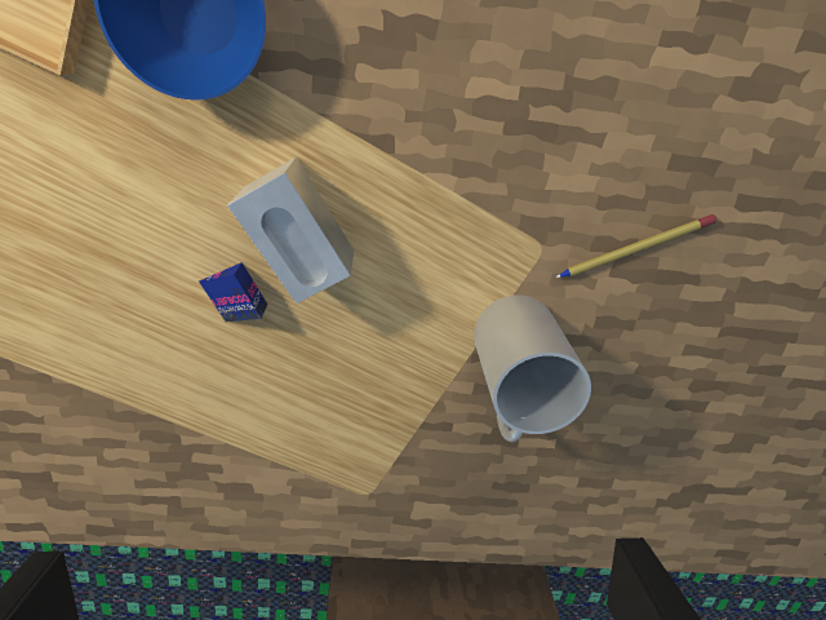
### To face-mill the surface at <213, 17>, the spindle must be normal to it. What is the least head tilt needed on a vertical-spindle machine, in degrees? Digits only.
0

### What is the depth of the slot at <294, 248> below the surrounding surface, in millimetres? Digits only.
13

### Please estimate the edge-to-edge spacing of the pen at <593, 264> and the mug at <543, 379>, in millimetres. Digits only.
29

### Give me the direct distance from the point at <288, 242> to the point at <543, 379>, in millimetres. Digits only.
267

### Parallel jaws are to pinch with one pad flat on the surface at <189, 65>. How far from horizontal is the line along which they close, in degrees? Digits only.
42

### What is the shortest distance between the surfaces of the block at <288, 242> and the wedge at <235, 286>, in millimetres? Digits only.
43

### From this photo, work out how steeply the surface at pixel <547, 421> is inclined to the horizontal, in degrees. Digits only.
90

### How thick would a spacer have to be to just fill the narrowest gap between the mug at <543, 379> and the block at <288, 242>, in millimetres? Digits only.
137

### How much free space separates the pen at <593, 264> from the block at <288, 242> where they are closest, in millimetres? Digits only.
190

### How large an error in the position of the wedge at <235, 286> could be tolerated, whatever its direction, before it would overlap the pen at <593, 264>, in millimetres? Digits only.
273

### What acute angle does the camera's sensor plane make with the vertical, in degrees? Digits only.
64

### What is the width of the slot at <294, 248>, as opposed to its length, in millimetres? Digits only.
26

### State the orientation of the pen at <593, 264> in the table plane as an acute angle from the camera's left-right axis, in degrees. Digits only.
22

